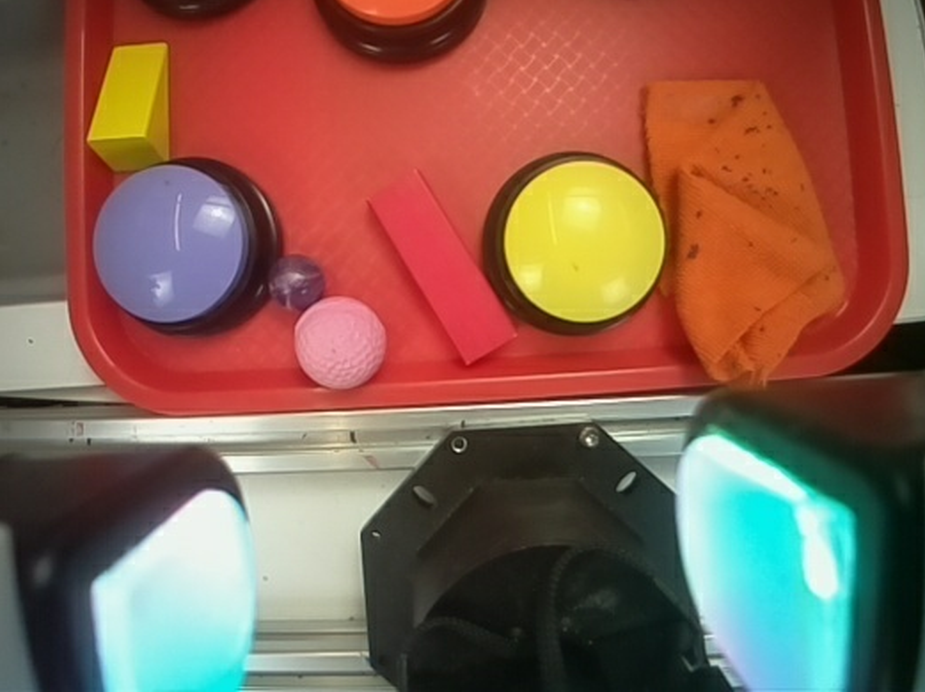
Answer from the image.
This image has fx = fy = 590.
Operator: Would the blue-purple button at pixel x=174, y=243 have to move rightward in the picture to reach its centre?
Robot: yes
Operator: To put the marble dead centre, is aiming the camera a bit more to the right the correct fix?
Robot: no
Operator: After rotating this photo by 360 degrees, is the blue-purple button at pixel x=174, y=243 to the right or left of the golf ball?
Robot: left
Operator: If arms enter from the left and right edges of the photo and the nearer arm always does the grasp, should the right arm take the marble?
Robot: no
